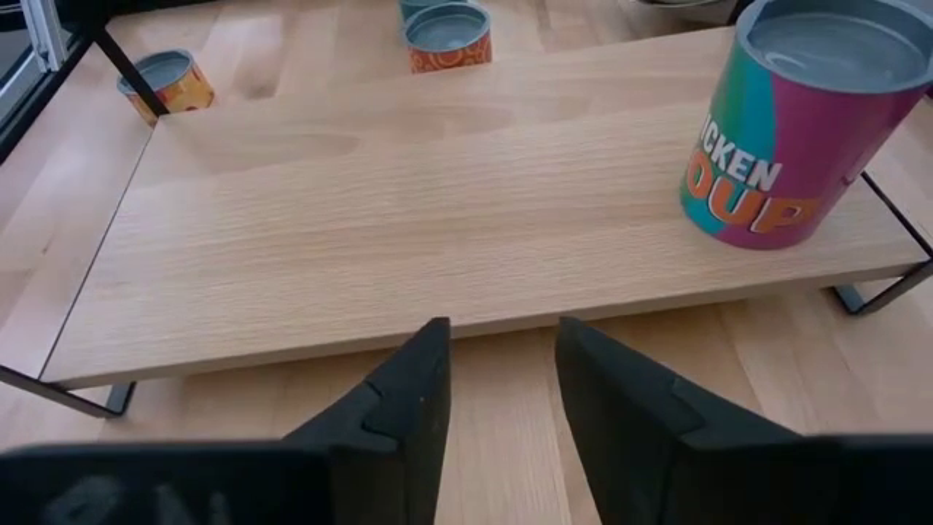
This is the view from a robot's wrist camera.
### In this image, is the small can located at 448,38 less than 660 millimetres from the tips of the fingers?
yes

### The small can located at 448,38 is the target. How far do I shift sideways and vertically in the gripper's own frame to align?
24 millimetres left, 88 millimetres up

